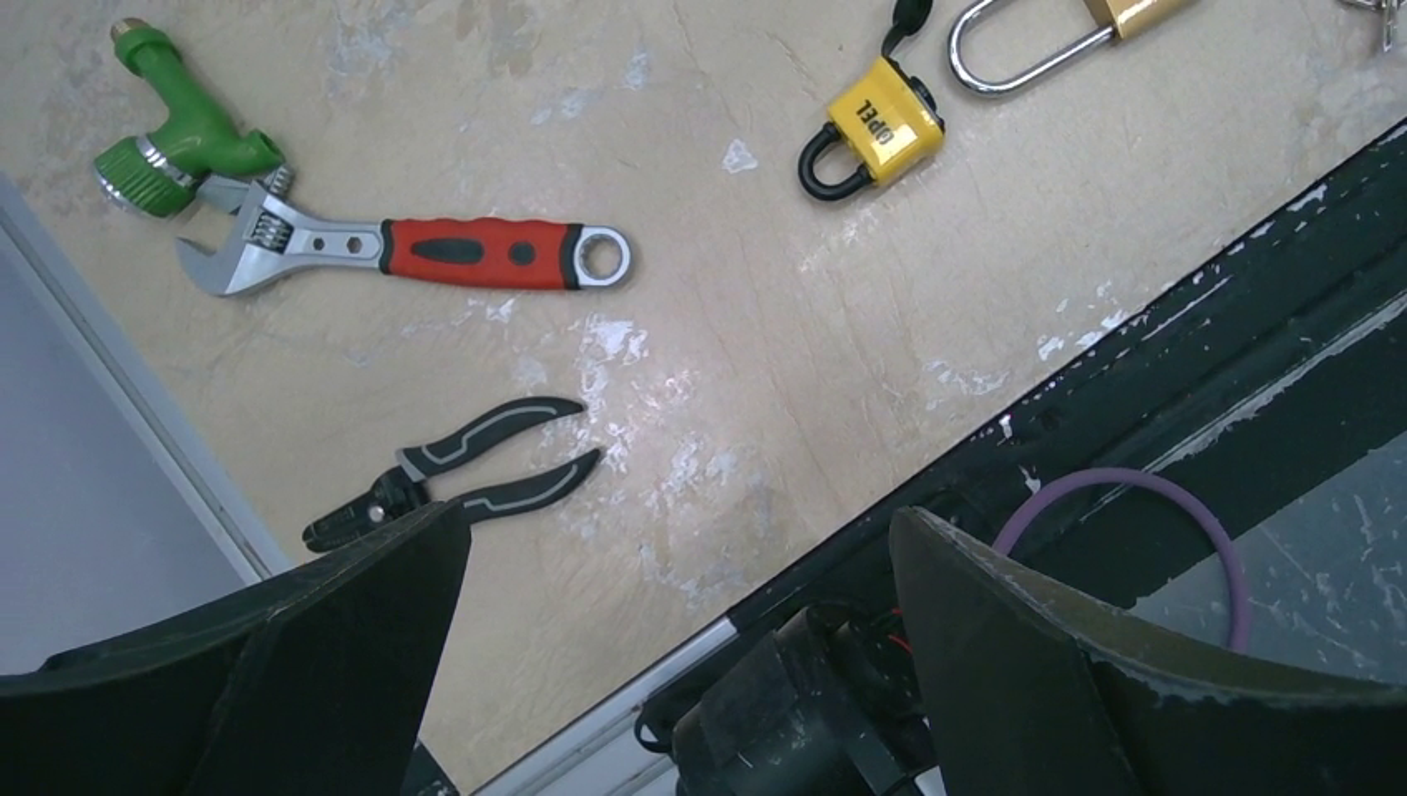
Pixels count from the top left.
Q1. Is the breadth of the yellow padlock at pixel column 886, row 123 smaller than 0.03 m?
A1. No

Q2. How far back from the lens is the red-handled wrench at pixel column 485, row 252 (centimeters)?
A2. The depth is 36.1 cm.

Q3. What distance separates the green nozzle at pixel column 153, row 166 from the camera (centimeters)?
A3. The depth is 36.8 cm.

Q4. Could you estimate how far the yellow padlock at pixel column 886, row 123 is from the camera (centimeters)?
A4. The camera is 32.1 cm from the yellow padlock at pixel column 886, row 123.

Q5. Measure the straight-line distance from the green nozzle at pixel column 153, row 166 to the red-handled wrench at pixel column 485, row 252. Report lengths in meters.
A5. It's about 0.183 m.

